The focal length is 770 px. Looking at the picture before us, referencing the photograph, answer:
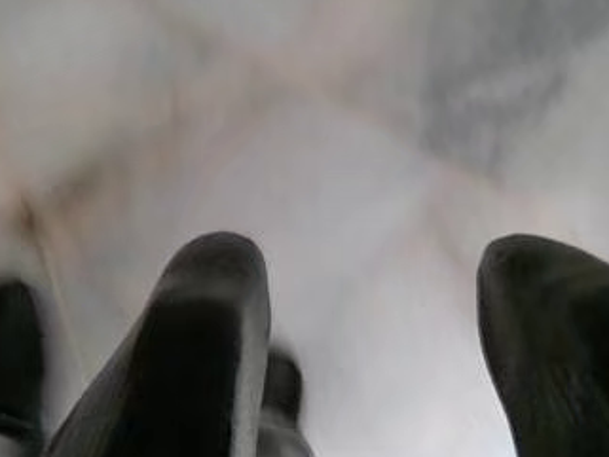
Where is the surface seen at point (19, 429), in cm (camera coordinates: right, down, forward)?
(-20.4, 14.4, 53.8)

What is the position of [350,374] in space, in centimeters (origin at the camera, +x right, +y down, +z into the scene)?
(3.7, 12.3, 64.5)

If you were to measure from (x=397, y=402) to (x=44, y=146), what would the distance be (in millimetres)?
376

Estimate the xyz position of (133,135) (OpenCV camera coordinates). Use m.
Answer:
(-0.151, -0.081, 0.661)

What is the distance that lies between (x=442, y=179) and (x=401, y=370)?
165 mm

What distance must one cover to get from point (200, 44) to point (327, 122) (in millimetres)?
132

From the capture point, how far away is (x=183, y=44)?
2.185 ft

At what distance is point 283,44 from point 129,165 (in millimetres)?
171

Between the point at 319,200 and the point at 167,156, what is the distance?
0.137m

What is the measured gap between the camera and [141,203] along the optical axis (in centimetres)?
65.7

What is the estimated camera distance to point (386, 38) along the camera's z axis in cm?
66.5

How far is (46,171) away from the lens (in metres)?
0.660

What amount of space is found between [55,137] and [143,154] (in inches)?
3.15

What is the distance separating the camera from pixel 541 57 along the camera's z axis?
66.2cm

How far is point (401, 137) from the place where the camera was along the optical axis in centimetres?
66.0

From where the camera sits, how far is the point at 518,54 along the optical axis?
2.174ft

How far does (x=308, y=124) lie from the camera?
66.1 centimetres

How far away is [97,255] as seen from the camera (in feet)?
2.148
